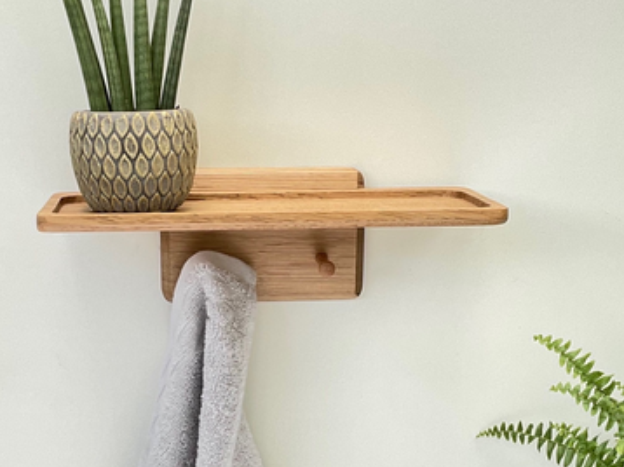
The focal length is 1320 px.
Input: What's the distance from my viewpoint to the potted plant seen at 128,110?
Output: About 4 feet.
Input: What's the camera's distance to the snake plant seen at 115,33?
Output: The camera is 4 feet from the snake plant seen at 115,33.
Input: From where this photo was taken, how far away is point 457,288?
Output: Roughly 4 feet.
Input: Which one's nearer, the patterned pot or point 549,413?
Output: It looks like the patterned pot is nearer.
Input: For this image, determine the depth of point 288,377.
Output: It's 4 feet away.
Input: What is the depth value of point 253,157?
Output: I'd say 4 feet.
